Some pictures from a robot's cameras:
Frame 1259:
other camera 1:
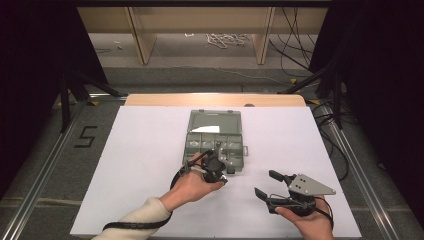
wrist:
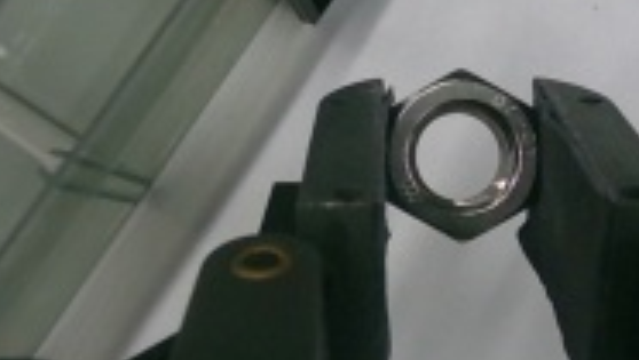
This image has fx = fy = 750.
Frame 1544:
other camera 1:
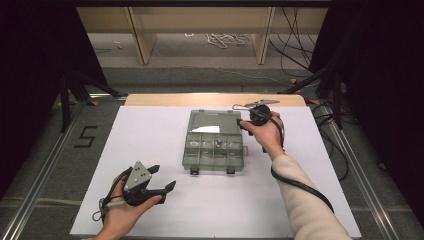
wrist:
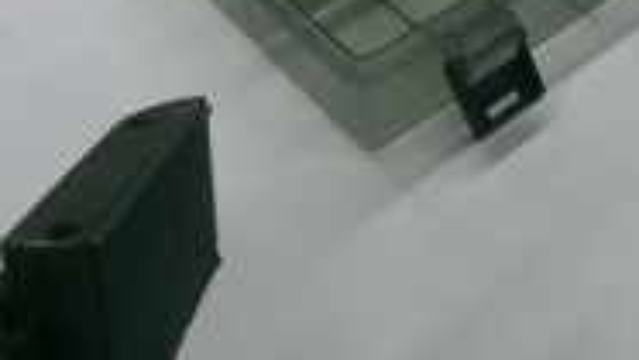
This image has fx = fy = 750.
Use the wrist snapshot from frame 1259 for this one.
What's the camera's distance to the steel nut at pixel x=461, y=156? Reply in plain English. Looking through the camera, the steel nut at pixel x=461, y=156 is about 14.6 cm away.
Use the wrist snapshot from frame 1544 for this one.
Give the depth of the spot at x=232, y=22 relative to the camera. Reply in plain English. Along the camera's viewing axis, the spot at x=232, y=22 is 25.8 cm out.
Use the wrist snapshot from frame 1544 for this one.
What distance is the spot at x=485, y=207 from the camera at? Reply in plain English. The camera sees the spot at x=485, y=207 at a depth of 20.1 cm.
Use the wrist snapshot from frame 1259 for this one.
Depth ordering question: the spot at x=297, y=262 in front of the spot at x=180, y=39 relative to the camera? Yep.
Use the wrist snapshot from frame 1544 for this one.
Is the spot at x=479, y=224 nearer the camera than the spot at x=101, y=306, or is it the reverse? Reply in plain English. Checking the spot at x=479, y=224 against the spot at x=101, y=306, the one with less depth is the spot at x=101, y=306.
